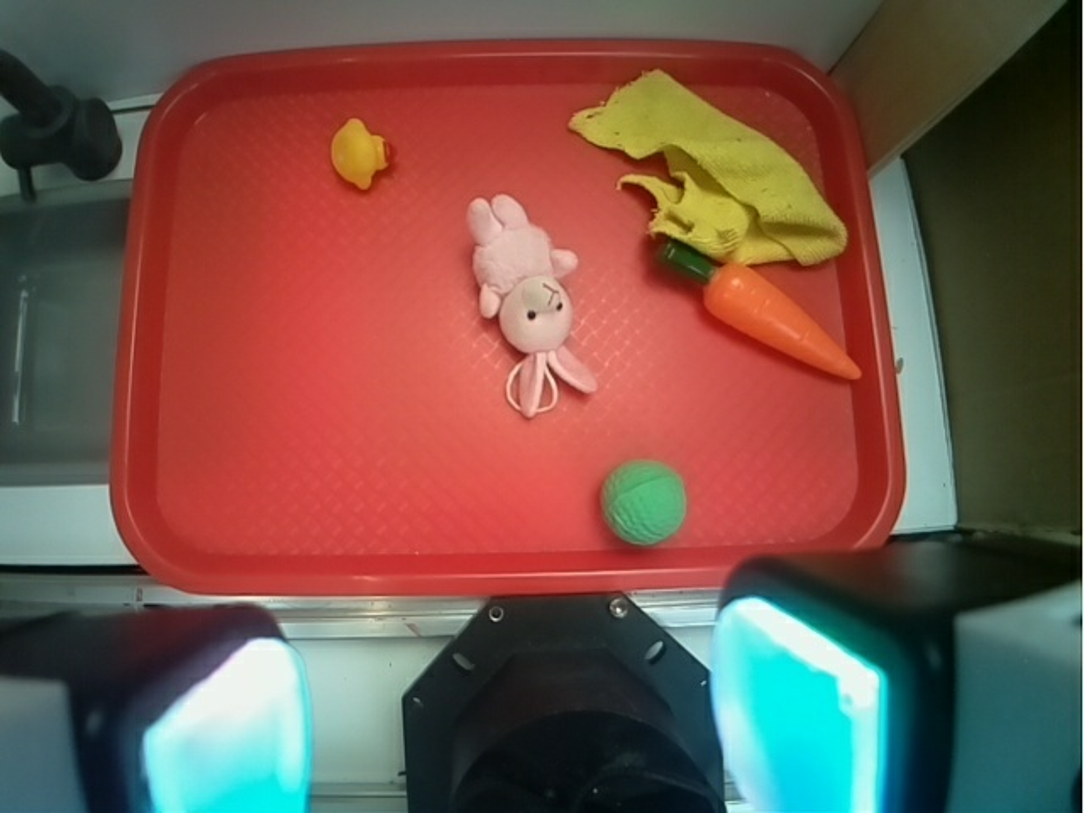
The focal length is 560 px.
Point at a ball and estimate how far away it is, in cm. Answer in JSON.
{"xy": [644, 502], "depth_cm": 26.0}
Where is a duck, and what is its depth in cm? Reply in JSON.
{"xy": [358, 153], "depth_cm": 29.2}
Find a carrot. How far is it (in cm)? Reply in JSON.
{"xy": [771, 312], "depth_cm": 27.6}
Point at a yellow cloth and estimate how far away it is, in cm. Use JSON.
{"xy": [720, 170], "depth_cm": 28.5}
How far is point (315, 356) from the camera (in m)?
0.303
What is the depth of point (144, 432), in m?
0.297
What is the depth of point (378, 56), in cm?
30.7
